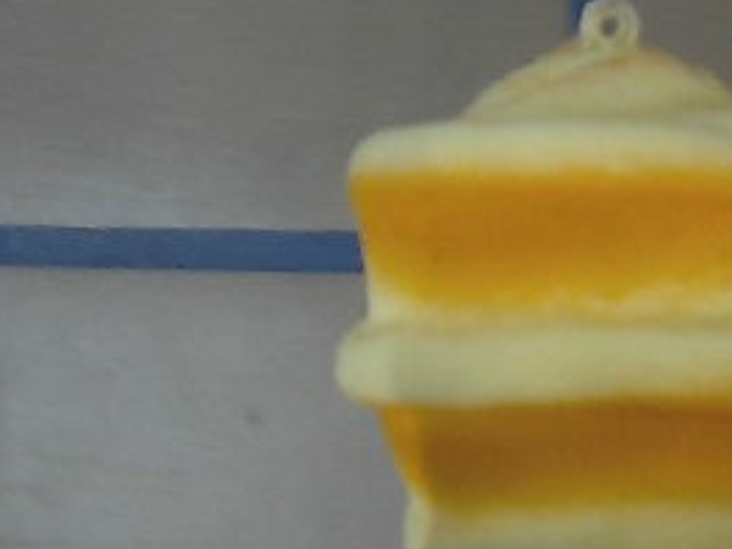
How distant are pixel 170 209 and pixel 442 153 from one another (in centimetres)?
19.3

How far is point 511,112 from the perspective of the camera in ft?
0.406

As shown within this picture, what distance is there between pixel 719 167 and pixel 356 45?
0.600 feet

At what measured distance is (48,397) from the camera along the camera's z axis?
1.051 ft

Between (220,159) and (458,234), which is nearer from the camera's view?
(458,234)

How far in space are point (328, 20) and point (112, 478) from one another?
121 mm

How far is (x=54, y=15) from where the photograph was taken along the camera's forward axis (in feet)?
0.993

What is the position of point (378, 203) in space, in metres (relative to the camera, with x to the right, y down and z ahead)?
(0.001, -0.007, 0.124)

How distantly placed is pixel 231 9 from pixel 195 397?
0.298 ft

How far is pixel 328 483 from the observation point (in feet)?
1.014

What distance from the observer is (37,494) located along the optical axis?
0.326 metres

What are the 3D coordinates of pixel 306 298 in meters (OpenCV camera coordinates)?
(-0.013, 0.005, 0.302)

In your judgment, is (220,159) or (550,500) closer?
(550,500)

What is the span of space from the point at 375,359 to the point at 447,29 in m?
0.174

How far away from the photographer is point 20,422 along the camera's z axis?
32.3 cm

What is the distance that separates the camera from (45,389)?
12.60 inches

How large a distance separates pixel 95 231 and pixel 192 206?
0.079 feet

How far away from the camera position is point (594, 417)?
0.114 m

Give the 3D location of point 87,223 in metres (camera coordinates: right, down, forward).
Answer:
(-0.064, -0.012, 0.310)

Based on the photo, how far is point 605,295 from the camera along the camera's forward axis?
0.382 ft
